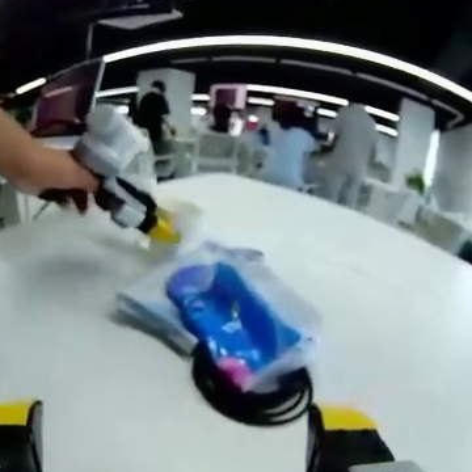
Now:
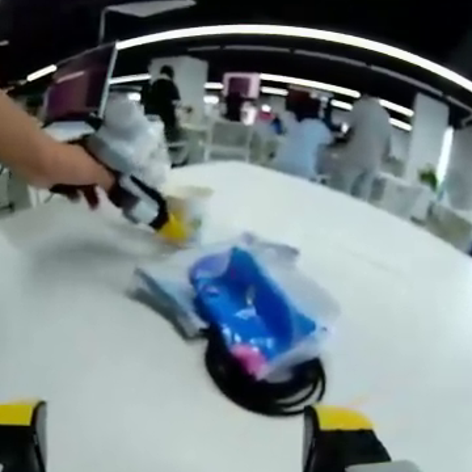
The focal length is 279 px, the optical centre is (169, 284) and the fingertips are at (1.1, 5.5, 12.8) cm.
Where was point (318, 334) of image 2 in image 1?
[303, 344]
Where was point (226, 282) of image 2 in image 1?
[212, 296]
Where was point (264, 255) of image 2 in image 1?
[247, 268]
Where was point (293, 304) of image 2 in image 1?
[277, 316]
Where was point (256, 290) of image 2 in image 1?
[241, 303]
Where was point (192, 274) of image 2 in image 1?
[178, 290]
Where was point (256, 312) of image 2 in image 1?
[241, 325]
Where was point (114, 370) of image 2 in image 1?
[105, 385]
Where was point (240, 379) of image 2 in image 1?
[227, 392]
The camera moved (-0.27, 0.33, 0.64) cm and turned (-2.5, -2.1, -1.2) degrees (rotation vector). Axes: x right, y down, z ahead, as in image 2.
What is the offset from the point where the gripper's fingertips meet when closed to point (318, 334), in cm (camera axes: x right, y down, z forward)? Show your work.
In image 1: (303, 344)
Lens distortion: too large to triangulate
Estimated depth ≈ 19.4 cm
Right of the camera ≈ 11.7 cm
Down from the camera ≈ 4.0 cm
Offset = (right, down, depth) - fingertips = (11.7, 4.0, 19.4) - (1.1, 5.5, 12.8) = (10.6, -1.5, 6.6) cm
Would the fingertips close on that exact spot? no
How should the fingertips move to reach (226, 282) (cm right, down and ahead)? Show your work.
In image 1: (212, 296)
Lens distortion: small
Without the rotation = (212, 296) rotated by (2.5, 2.1, 1.2) degrees = (222, 285)
Disparity in x = 222 - 226 = -4 px, too small to triangulate
Estimated depth ≈ 28.9 cm
Right of the camera = (x - centre x) · depth / focal length = (226 - 169) · 28.9 / 279 = 5.9 cm
Down from the camera = (y - centre y) · depth / focal length = (282 - 284) · 28.9 / 279 = -0.2 cm
Offset = (right, down, depth) - fingertips = (5.9, -0.2, 28.9) - (1.1, 5.5, 12.8) = (4.8, -5.7, 16.1) cm
Would the fingertips close on that exact spot? no
